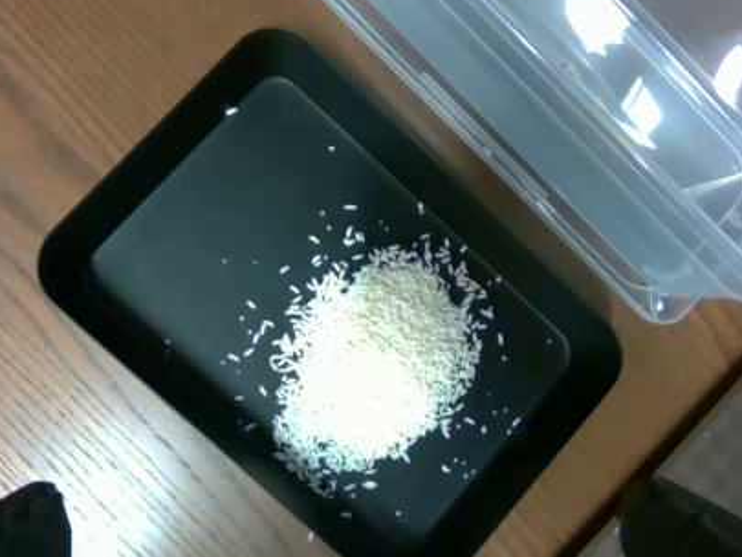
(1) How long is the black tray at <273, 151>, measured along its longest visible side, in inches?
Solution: about 11.3 in
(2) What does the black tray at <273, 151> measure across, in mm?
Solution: about 202 mm
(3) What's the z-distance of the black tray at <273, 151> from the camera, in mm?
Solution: about 348 mm
